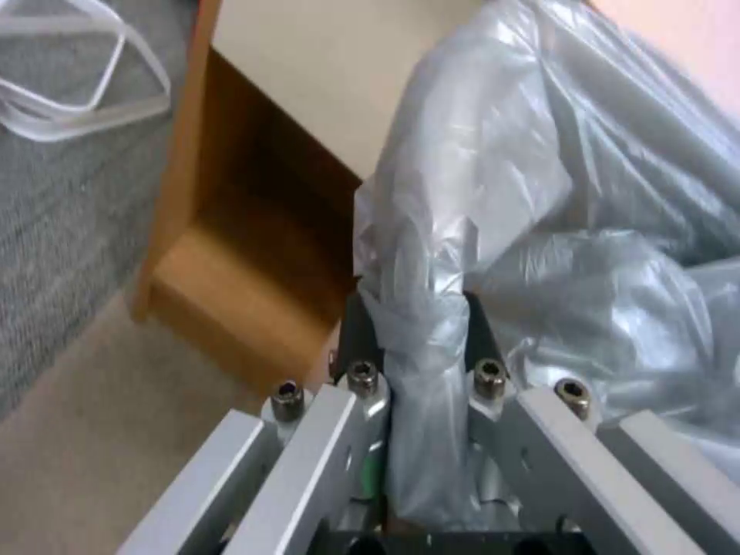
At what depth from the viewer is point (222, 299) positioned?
42.5 centimetres

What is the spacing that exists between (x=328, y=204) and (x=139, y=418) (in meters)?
0.368

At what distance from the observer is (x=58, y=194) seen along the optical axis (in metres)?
0.443

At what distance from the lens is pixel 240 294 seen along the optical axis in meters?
0.442

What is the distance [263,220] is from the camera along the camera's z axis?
0.529 m

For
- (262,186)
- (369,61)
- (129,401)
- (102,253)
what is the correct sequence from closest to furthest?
1. (369,61)
2. (129,401)
3. (102,253)
4. (262,186)

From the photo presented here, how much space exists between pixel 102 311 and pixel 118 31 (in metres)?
0.421

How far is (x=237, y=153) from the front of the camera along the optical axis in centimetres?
50.0

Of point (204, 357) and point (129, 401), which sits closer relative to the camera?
point (129, 401)

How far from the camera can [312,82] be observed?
0.275 metres

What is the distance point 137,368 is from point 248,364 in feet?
0.374

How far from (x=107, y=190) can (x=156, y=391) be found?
22.3 centimetres

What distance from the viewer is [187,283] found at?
16.13 inches

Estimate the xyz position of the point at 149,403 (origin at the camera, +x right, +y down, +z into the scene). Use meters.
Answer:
(-0.232, 0.098, 0.392)

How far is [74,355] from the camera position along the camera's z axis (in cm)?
37.4

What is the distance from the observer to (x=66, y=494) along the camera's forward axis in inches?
12.70

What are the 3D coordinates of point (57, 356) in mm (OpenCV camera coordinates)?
(-308, 57, 365)

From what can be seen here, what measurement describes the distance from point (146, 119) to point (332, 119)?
17.46 inches

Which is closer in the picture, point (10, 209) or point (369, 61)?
point (369, 61)

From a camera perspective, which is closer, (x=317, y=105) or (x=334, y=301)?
(x=317, y=105)

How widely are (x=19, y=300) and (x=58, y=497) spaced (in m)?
0.157

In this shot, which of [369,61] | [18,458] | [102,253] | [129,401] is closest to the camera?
[369,61]

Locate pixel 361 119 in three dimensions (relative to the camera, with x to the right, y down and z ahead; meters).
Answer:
(-0.007, -0.089, 0.281)
